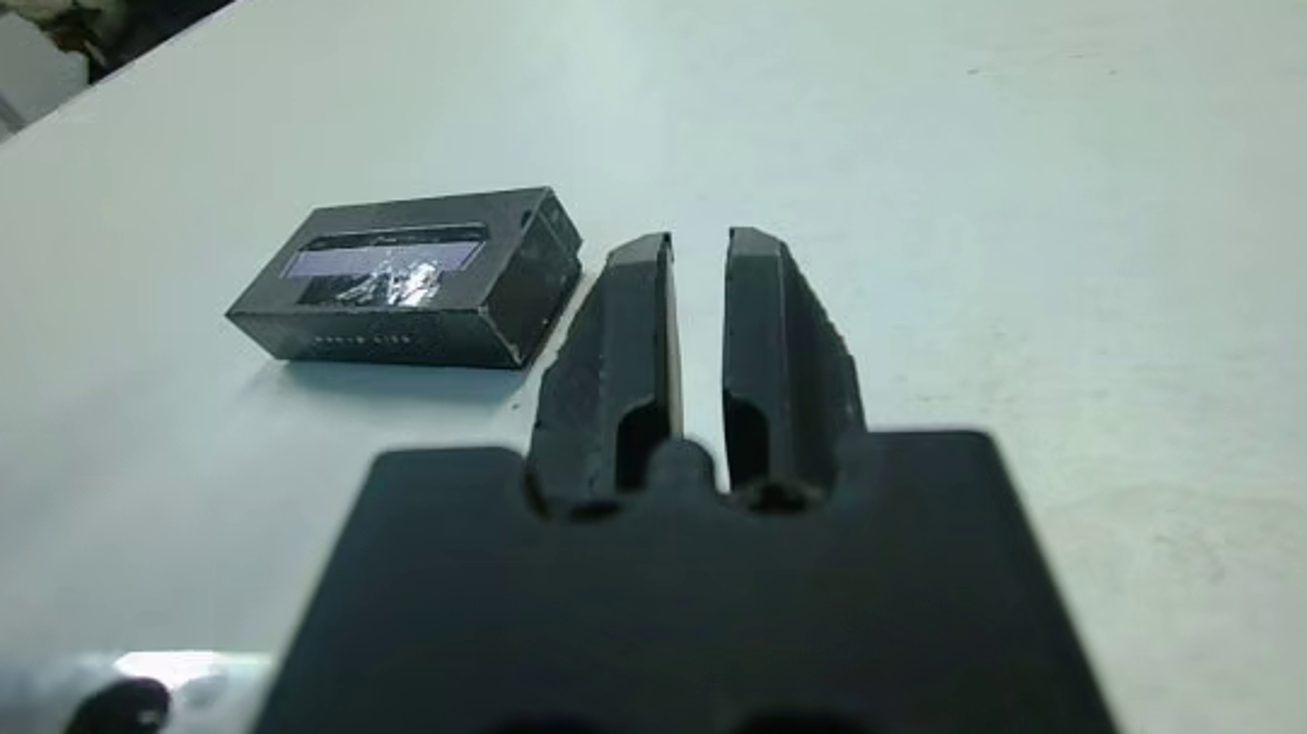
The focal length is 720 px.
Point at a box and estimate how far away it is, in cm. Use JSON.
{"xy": [460, 281], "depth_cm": 22.1}
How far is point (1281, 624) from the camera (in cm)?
12.2
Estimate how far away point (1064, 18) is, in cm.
29.9
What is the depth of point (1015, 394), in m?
0.17
